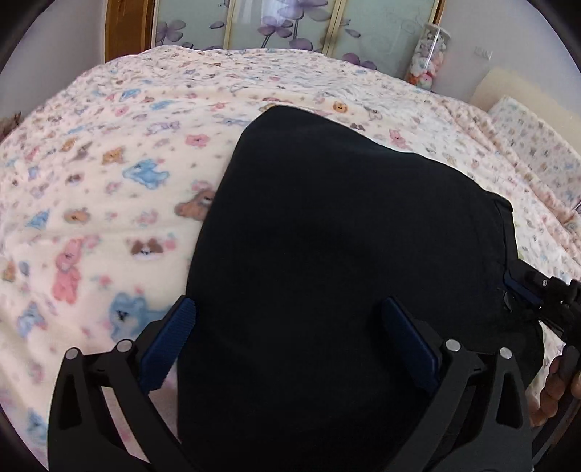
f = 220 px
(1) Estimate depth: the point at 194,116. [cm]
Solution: Approximately 23.4 cm.
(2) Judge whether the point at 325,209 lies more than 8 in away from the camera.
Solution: No
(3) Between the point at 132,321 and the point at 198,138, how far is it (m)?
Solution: Around 0.187 m.
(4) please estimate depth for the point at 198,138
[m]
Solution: About 0.202 m.
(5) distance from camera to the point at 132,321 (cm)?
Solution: 8.6 cm, roughly.
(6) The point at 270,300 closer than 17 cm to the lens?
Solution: Yes
